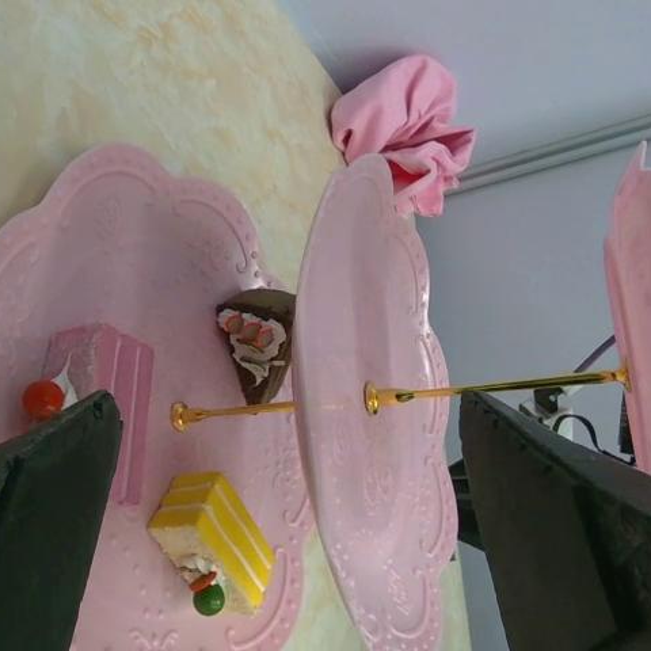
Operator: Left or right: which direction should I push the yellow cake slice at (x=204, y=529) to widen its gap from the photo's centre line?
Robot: left
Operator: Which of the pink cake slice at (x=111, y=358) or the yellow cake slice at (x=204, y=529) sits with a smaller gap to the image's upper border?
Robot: the pink cake slice
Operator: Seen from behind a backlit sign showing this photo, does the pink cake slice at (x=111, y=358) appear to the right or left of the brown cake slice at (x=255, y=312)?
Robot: right
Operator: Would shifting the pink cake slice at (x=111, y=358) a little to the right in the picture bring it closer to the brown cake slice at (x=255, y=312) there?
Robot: yes
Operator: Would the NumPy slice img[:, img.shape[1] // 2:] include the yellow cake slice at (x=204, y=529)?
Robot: no
